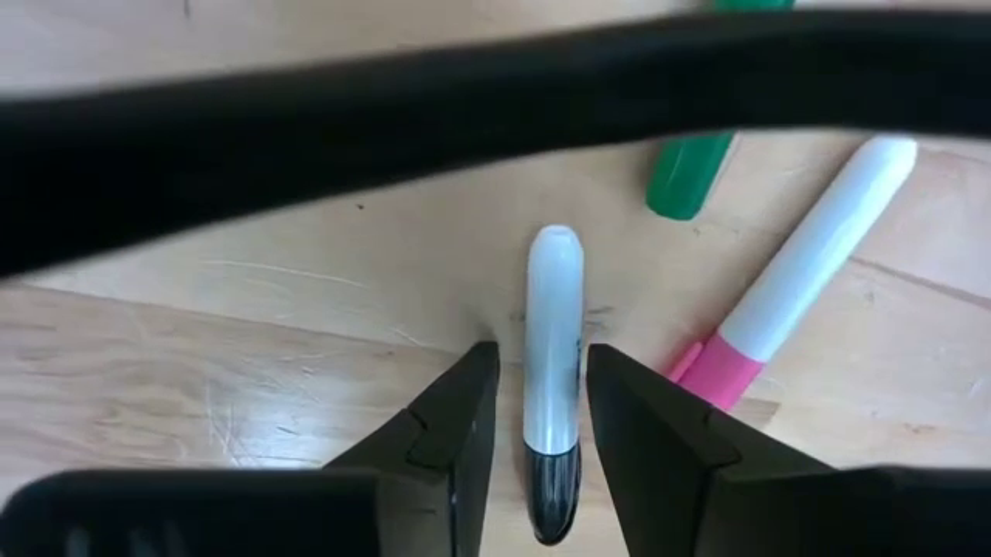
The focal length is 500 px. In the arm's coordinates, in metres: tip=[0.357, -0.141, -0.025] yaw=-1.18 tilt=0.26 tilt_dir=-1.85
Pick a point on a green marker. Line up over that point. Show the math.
Green marker: pixel (691, 170)
Where the gripper would land: (543, 366)
Gap right in the picture ≈ 0.029 m
Gap up in the picture ≈ 0.041 m
Picture right, in the arm's axes = (cos(yaw), sin(yaw)) = (cos(-1.18), sin(-1.18)) = (0.381, -0.925)
Picture up, in the arm's axes = (-sin(yaw), cos(yaw)) = (0.925, 0.381)
Move = gap right × picture right + gap up × picture up = 0.029 × (0.381, -0.925) + 0.041 × (0.925, 0.381) = (0.049, -0.011) m
Target = tip + move = (0.357, -0.141) + (0.049, -0.011) = (0.406, -0.152) m
Distance to move = √(0.049² + (-0.011)²) = 0.050 m
Lined up before the move (within 0.02 m)? 0.050 ≥ 0.02, so no
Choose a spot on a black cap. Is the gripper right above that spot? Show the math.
Black cap: pixel (553, 492)
Where the gripper would land: (543, 366)
Gap right in the picture ≈ 0.003 m
Gap up in the picture ≈ -0.038 m
Picture right, in the arm's axes = (cos(yaw), sin(yaw)) = (cos(-1.18), sin(-1.18)) = (0.381, -0.925)
Picture up, in the arm's axes = (-sin(yaw), cos(yaw)) = (0.925, 0.381)
Move = gap right × picture right + gap up × picture up = 0.003 × (0.381, -0.925) + (-0.038) × (0.925, 0.381) = (-0.034, -0.017) m
Target = tip + move = (0.357, -0.141) + (-0.034, -0.017) = (0.323, -0.158) m
Distance to move = √((-0.034)² + (-0.017)²) = 0.038 m
Lined up (within 0.02 m)? 0.038 ≥ 0.02, so no
